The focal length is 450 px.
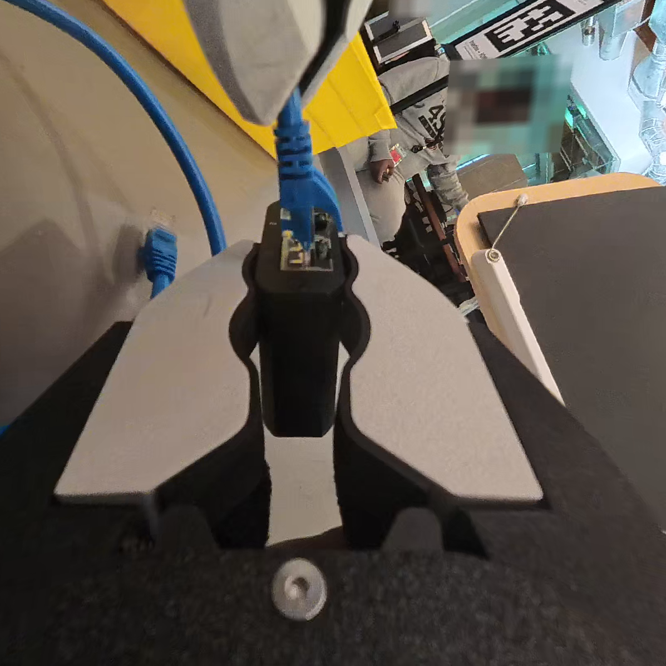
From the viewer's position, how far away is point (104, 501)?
2.48 inches

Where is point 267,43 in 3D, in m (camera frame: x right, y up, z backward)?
(-0.011, 0.050, -0.071)

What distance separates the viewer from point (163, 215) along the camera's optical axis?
206 mm

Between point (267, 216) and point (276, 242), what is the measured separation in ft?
0.054

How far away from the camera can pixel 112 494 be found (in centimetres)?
6.3

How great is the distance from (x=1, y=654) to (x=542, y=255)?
44.3 centimetres

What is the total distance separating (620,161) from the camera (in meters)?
4.751

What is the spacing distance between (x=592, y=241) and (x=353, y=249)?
0.397m

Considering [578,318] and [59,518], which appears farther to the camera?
[578,318]

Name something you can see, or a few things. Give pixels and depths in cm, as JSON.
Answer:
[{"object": "plug", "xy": [298, 190], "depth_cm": 9.8}, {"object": "switch", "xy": [298, 357], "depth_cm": 11.3}]

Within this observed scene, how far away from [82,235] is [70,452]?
0.118 m

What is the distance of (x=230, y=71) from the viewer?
74 mm

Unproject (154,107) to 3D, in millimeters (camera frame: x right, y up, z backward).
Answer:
(-70, 89, -160)

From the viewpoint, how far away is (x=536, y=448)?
0.074 metres

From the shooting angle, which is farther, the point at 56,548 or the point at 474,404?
the point at 474,404

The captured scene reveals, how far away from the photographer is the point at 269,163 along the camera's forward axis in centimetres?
36.2

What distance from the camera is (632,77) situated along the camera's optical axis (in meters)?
4.596
